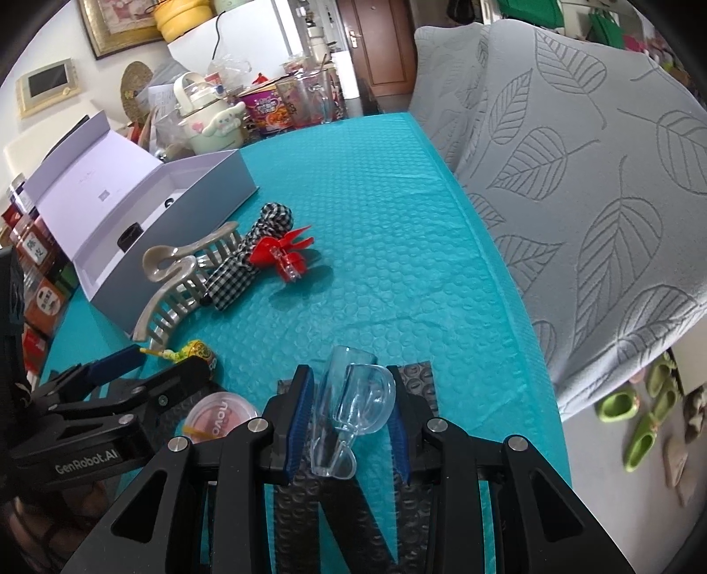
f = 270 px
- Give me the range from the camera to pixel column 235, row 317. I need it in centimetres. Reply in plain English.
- From the lens, pixel column 235, row 317 is about 18.1 centimetres away.
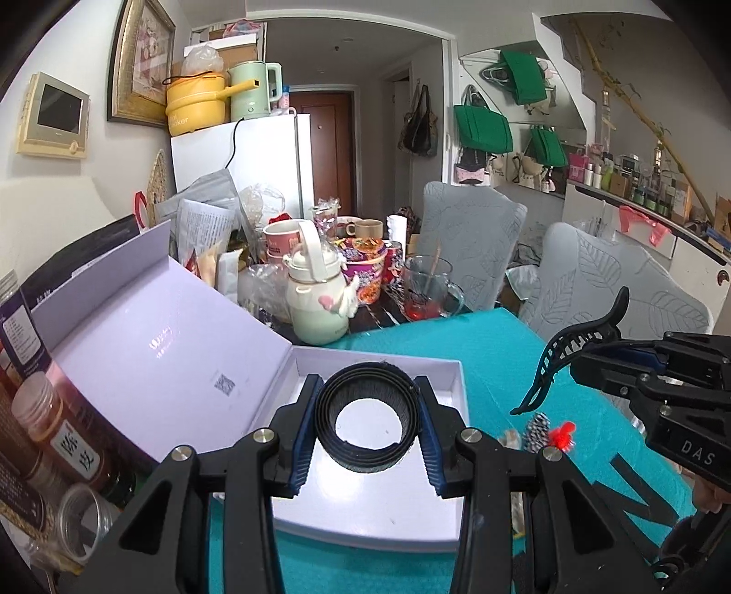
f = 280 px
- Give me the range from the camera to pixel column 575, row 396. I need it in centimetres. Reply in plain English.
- From the lens, pixel column 575, row 396 is about 31.5 centimetres away.
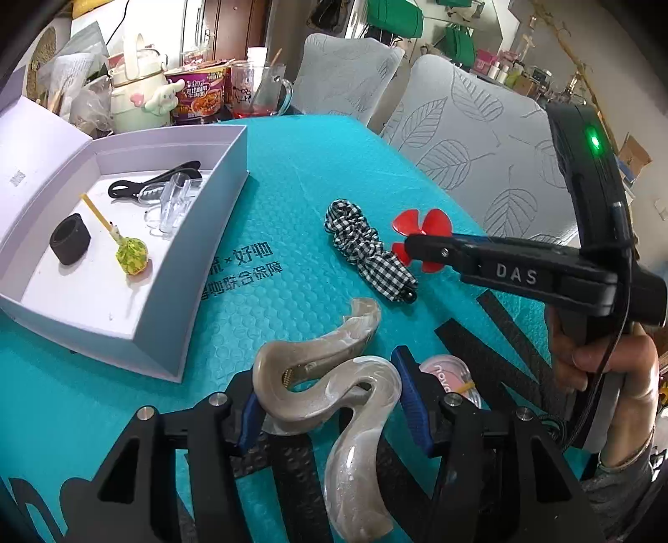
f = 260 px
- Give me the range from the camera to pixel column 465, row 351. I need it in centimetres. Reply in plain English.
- From the lens, pixel column 465, row 351 is about 17.0 centimetres away.
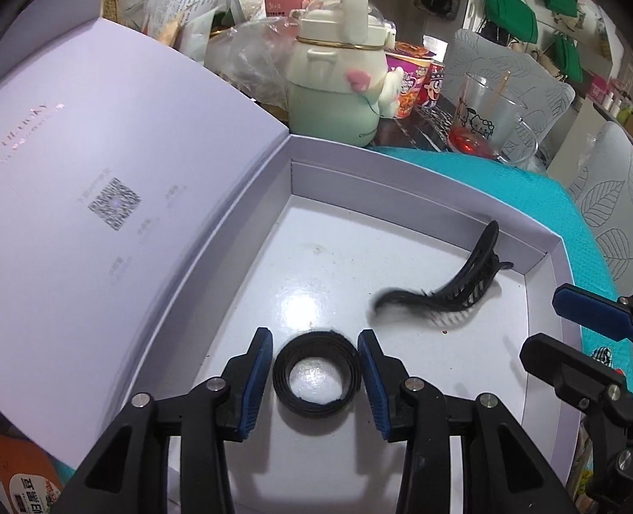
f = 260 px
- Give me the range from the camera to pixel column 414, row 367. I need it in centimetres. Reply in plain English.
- From the lens, pixel column 414, row 367 is about 13.3 centimetres away.
